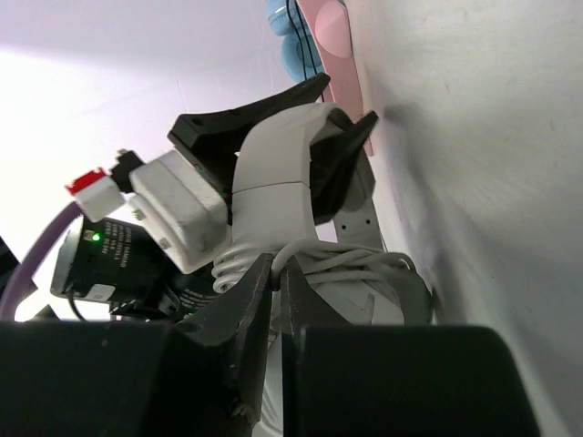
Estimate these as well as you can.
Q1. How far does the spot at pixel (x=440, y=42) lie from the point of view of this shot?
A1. about 0.103 metres

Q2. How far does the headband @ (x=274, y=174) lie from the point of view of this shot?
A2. about 0.177 metres

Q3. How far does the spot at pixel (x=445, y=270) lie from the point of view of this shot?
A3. about 0.183 metres

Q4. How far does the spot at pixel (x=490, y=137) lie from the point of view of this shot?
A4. about 0.087 metres

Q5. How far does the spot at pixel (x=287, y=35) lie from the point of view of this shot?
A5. about 0.467 metres

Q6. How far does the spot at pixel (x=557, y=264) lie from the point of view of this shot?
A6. about 0.072 metres

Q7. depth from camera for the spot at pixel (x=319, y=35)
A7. about 0.328 metres

